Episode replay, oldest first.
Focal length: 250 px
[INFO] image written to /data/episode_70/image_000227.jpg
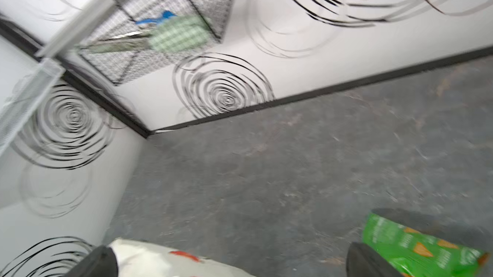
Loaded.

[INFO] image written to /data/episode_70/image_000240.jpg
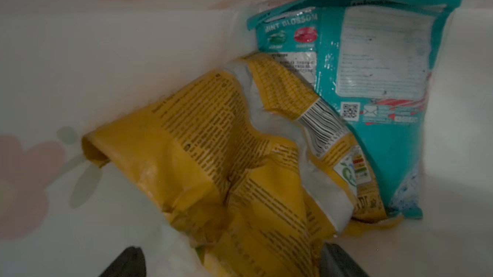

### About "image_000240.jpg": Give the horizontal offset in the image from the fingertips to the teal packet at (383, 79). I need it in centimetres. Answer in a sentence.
Seen from the wrist camera, the teal packet at (383, 79) is offset from the fingertips by 10.8 centimetres right.

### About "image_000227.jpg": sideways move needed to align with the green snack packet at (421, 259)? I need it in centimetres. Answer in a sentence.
Measured sideways from the fingers, the position of the green snack packet at (421, 259) is 21.5 centimetres right.

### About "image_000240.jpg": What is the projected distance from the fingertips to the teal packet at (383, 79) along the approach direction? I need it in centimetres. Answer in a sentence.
Measured along the approach axis, the fingertips are short of the teal packet at (383, 79) by 10.9 centimetres.

